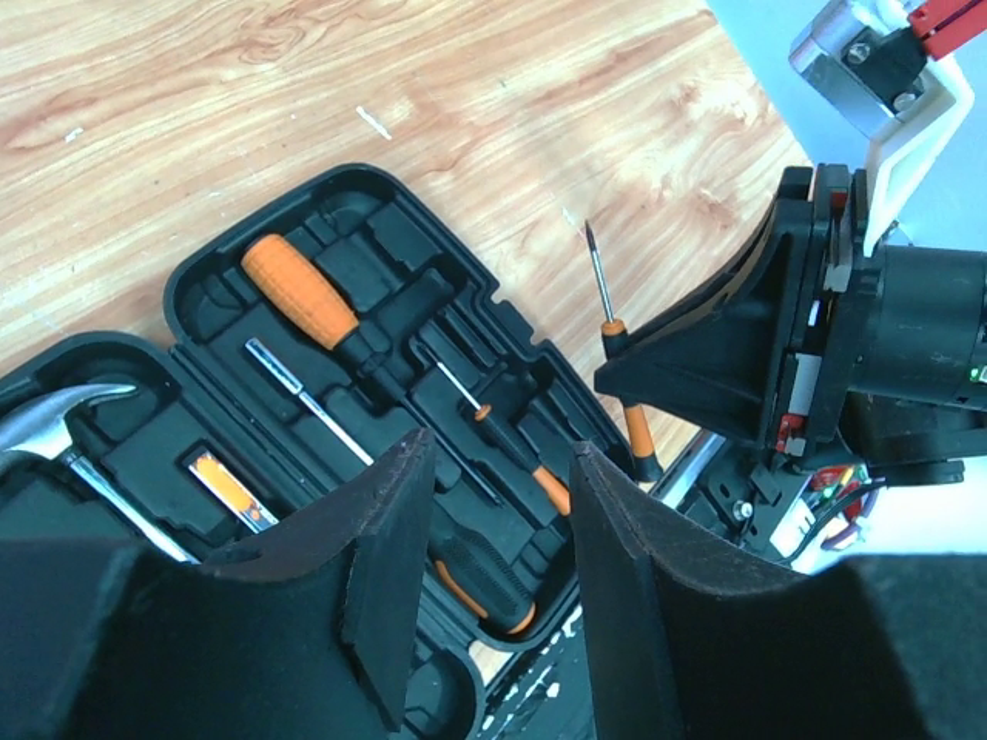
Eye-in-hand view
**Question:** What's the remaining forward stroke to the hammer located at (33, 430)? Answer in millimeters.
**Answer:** 51

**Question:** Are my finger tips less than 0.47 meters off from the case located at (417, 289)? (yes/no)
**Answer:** Yes.

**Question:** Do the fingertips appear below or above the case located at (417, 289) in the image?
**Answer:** Below.

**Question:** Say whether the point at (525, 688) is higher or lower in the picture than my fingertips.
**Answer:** Lower.

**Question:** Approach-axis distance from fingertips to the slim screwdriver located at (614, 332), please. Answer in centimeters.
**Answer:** 12.3

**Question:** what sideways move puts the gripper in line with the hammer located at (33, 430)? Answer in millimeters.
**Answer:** left 190

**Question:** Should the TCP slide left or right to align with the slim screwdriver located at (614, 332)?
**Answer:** right

